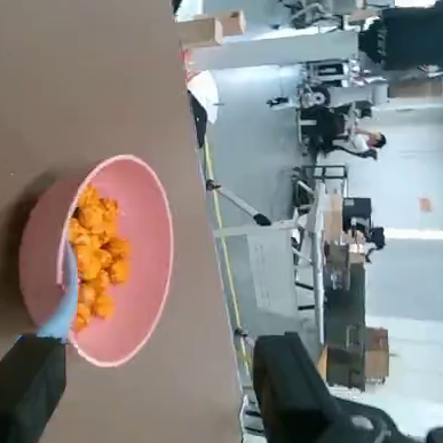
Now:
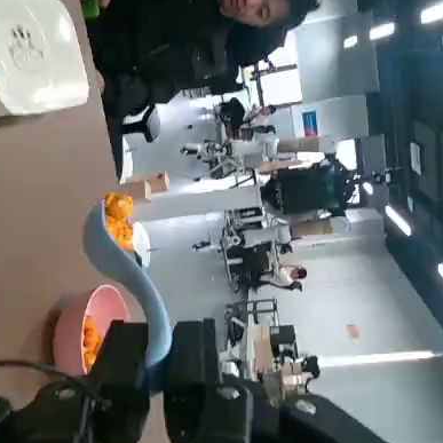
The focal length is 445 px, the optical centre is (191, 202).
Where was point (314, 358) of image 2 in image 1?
[380, 230]
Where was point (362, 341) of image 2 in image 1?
[434, 216]
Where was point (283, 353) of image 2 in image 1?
[354, 226]
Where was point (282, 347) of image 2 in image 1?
[354, 220]
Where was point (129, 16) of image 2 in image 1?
out of view
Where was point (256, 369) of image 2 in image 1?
[324, 240]
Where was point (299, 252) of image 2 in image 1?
[381, 117]
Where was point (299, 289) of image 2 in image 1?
[373, 157]
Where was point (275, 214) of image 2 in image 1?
[368, 70]
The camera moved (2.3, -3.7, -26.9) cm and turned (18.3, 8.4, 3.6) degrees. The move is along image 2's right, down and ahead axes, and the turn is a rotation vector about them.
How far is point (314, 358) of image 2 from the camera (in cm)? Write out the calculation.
In image 1: (380, 230)
Lens distortion: small
Corrected for the turn = (380, 230) rotated by (-18.3, -8.4, -3.6) degrees = (323, 365)
Shift in x = 323 - 314 = 9 px, too small to triangulate
Depth ≈ 509.9 cm
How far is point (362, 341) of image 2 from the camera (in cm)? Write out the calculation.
In image 1: (434, 216)
Lens distortion: small
Corrected for the turn = (434, 216) rotated by (-18.3, -8.4, -3.6) degrees = (370, 345)
Shift in x = 370 - 362 = 8 px, too small to triangulate
Depth ≈ 635.1 cm
